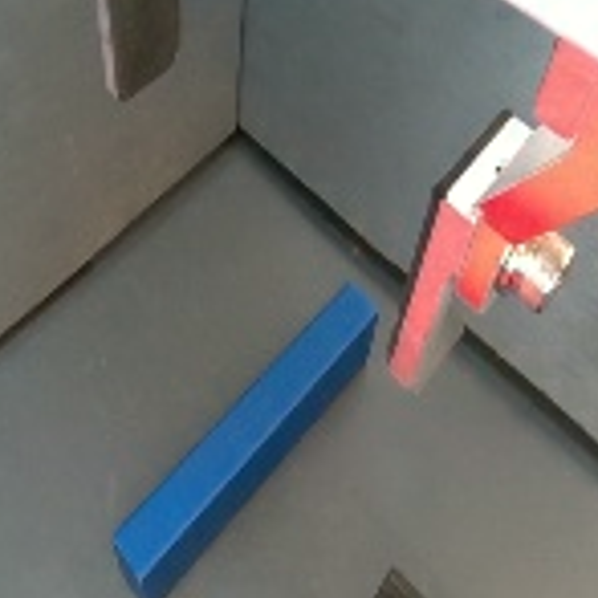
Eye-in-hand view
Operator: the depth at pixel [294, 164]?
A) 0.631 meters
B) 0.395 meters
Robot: B
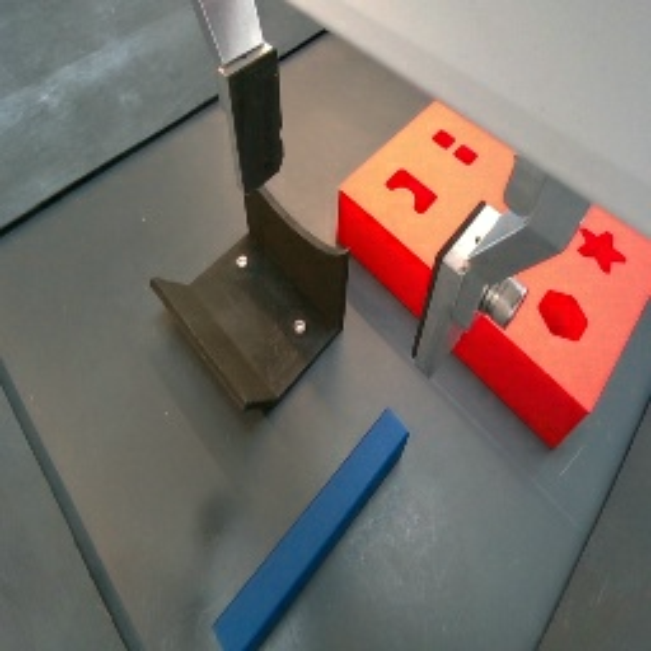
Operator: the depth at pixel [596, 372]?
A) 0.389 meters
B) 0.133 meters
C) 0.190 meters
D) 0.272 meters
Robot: D
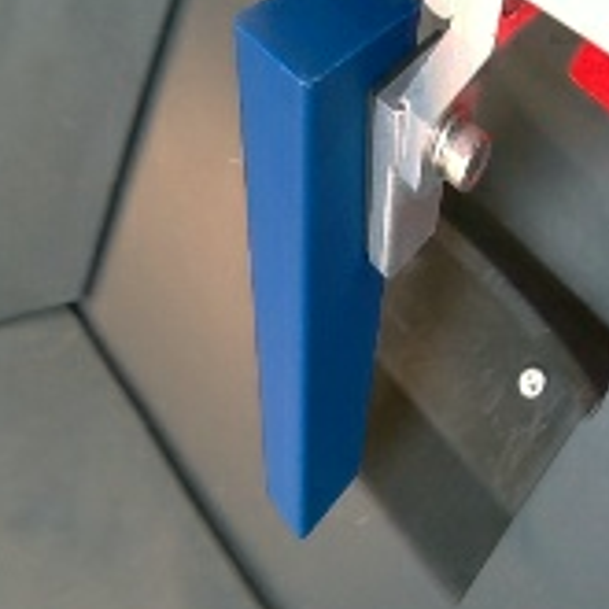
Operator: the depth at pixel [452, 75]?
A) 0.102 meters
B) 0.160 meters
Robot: A
